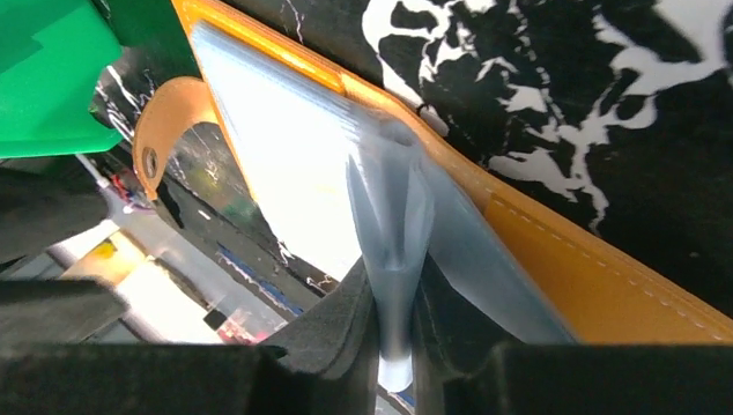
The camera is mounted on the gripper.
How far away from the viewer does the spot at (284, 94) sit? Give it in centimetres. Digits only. 11.9
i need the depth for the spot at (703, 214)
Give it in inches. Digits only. 3.0
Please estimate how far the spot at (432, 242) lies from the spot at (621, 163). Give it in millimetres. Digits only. 46
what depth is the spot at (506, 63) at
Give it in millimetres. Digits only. 81
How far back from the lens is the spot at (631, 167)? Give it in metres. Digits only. 0.079
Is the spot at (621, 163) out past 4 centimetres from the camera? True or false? True.
